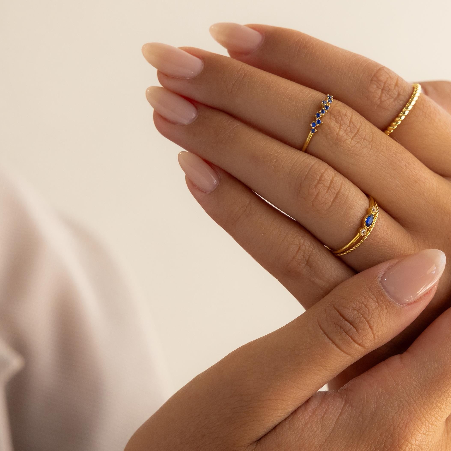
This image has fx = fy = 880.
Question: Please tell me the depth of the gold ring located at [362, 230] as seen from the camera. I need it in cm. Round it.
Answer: 24

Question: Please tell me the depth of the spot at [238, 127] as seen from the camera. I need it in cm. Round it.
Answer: 25

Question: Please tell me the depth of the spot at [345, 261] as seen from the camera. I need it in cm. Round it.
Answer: 25

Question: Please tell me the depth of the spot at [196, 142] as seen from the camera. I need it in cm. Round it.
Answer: 25

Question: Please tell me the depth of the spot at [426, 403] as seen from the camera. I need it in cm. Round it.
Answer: 22

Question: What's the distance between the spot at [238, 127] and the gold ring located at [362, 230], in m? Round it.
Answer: 0.05

